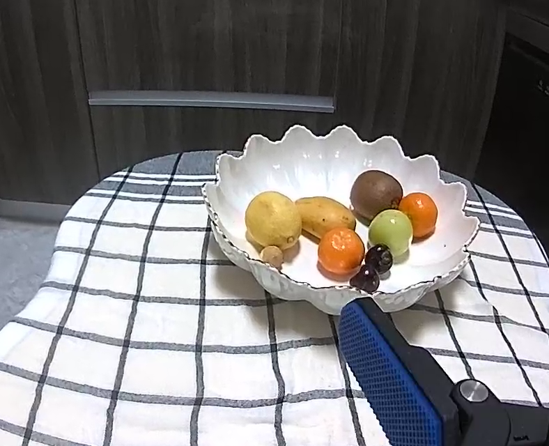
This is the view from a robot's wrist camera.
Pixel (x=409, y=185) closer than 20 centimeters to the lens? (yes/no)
no
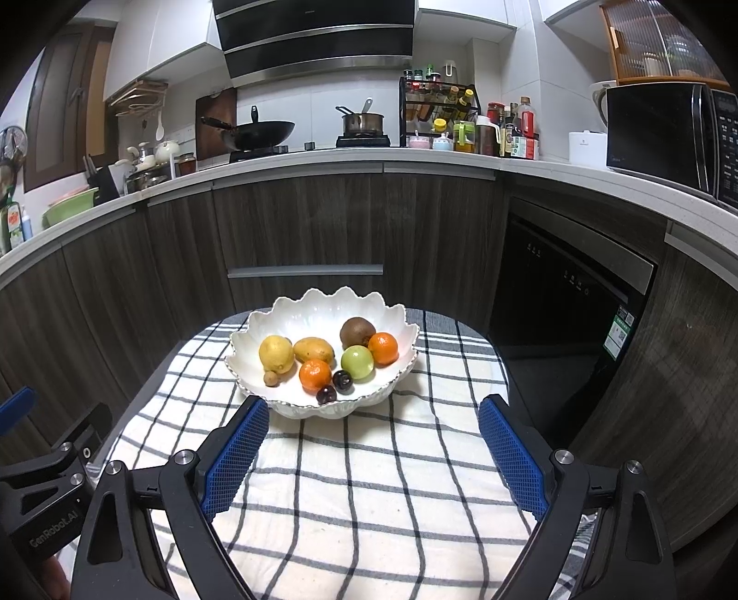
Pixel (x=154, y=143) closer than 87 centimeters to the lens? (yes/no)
no
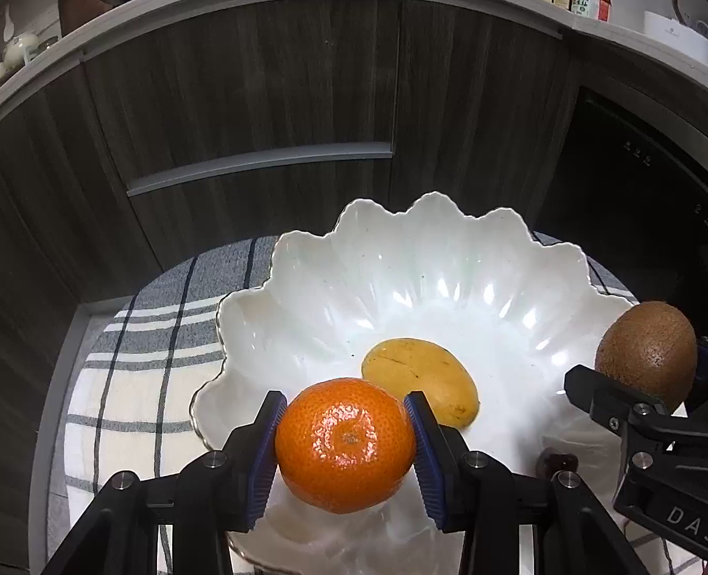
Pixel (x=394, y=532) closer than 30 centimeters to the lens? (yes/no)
yes
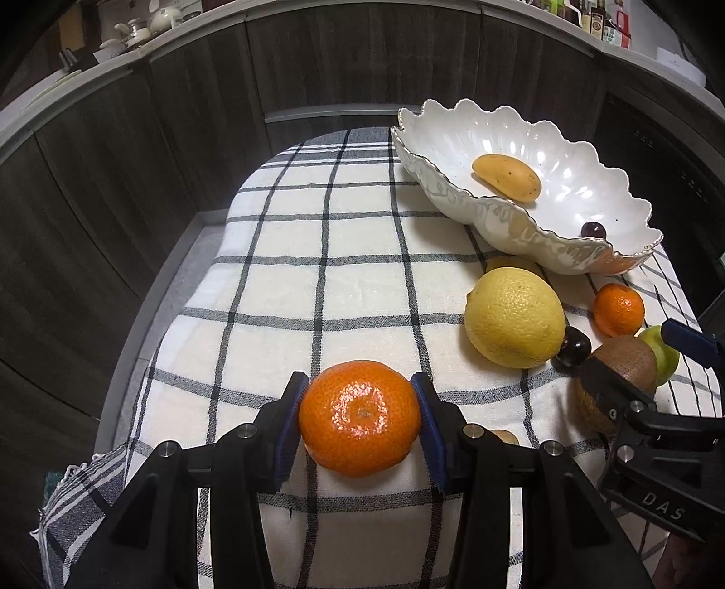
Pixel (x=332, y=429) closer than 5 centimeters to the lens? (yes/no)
no
